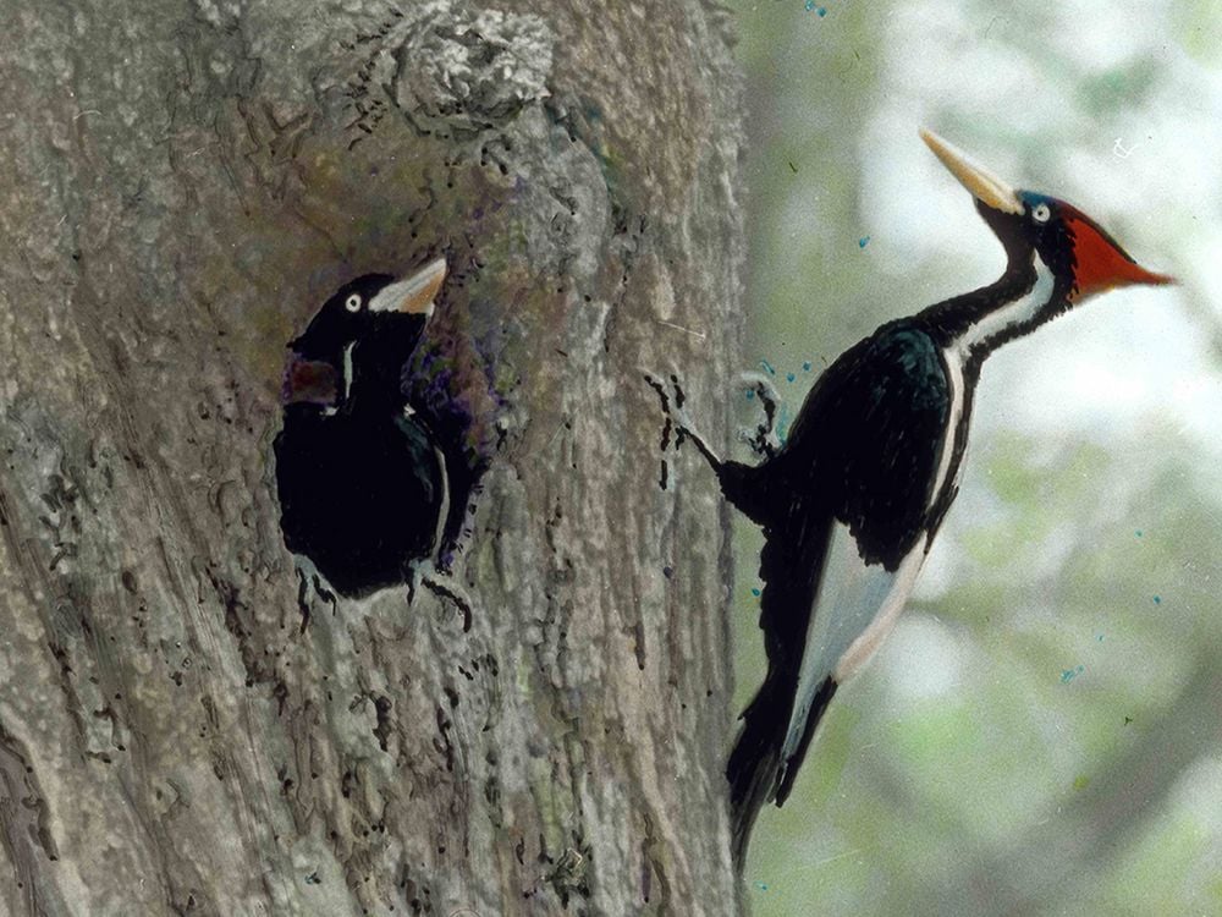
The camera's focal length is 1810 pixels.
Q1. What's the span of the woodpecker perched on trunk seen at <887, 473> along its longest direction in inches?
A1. 18.1 inches

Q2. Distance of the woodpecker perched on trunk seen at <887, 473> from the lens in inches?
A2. 45.0 inches

